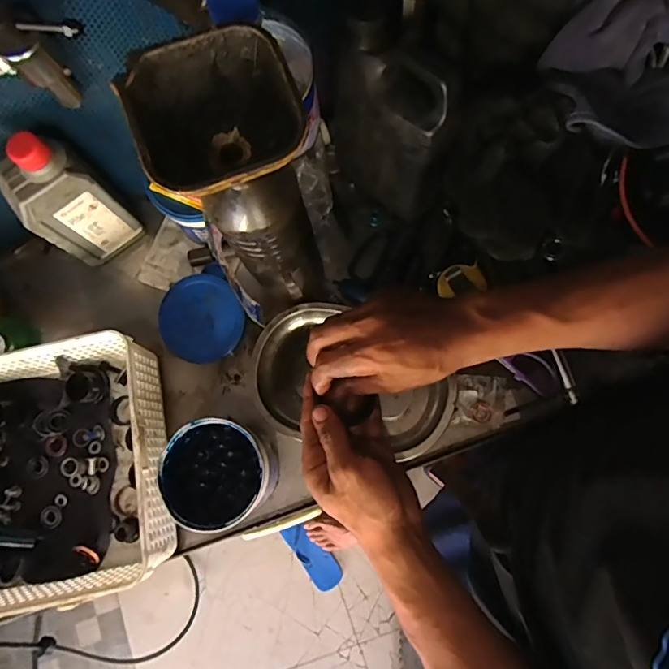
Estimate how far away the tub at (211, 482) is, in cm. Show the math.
Endpoints: (157, 475), (279, 475)
Physical span ≈ 12.5 cm
Apparent span = 279 − 157 = 122 px
Focal length ≈ 470 px
Depth = focal length × physical span ÷ apparent span = 470 × 12.5 ÷ 122 = 48.2 cm
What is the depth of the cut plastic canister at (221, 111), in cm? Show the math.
Endpoints: (133, 138), (294, 80)
Physical span ≈ 10.3 cm
Apparent span = √((294 − 133)² + (138 − 80)²) = 171 px
Depth = focal length × physical span ÷ apparent span = 470 × 10.3 ÷ 171 = 28.3 cm
